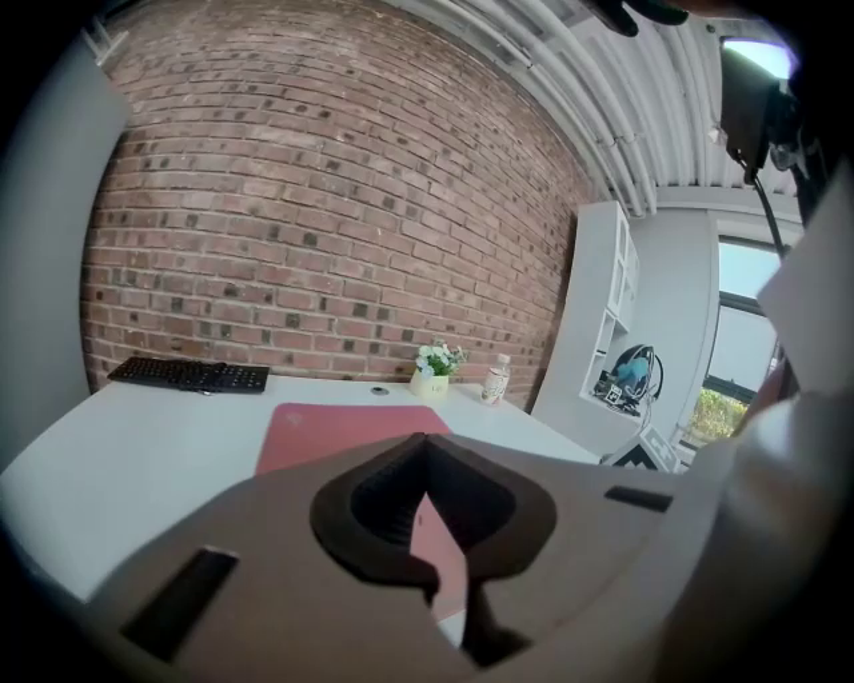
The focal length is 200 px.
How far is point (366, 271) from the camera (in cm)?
58.6
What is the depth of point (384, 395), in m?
0.58
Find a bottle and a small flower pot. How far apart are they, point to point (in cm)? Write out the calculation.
Bottle: at (497, 380), depth ≈ 63.2 cm
Small flower pot: at (424, 387), depth ≈ 61.6 cm
Difference across the image ≈ 23.7 cm
Depth difference = 63.2 - 61.6 = 1.6 cm
Distance = sqrt(difference across the image^2 + depth difference^2) = sqrt(23.7^2 + 1.6^2) = 23.8 cm
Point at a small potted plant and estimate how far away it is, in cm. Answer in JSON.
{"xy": [437, 362], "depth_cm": 59.1}
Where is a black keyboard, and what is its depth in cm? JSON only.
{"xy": [238, 380], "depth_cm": 37.6}
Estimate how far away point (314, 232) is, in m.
0.49
